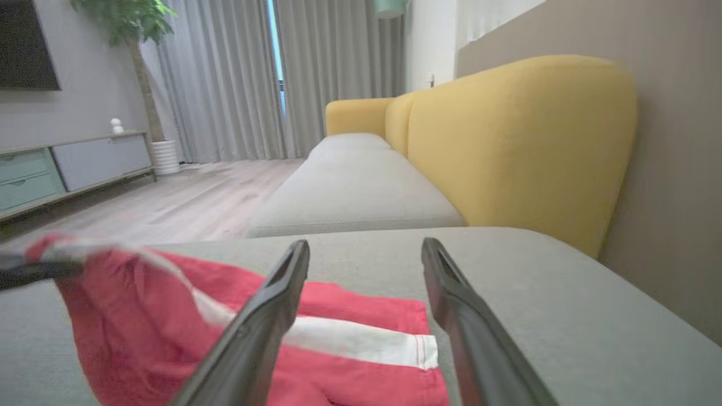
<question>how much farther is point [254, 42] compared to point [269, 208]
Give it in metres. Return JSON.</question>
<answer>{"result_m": 2.46}</answer>
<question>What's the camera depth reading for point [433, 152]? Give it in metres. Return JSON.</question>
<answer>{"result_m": 1.05}</answer>
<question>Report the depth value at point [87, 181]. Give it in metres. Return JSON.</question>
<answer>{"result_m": 1.97}</answer>
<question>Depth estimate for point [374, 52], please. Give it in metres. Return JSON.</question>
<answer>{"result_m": 3.25}</answer>
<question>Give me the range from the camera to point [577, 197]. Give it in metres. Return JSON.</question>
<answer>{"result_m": 0.59}</answer>
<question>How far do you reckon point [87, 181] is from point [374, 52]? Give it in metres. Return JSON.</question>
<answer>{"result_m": 3.05}</answer>
